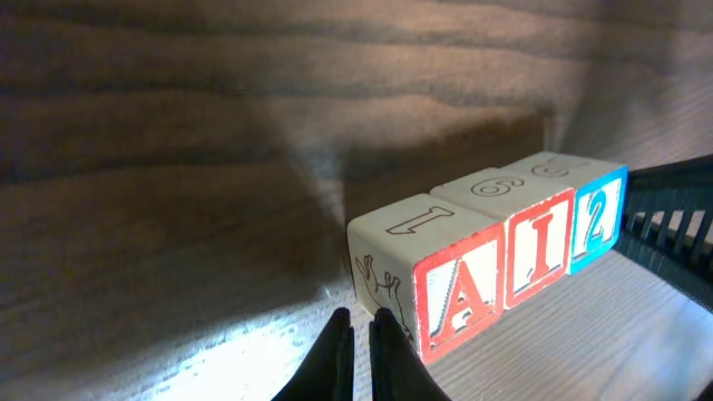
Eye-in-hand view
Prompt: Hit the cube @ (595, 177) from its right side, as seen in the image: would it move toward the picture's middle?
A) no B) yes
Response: B

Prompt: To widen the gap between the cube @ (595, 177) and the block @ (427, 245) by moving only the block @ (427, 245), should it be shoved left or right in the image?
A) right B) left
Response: B

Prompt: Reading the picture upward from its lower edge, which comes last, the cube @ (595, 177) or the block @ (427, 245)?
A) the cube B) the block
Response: A

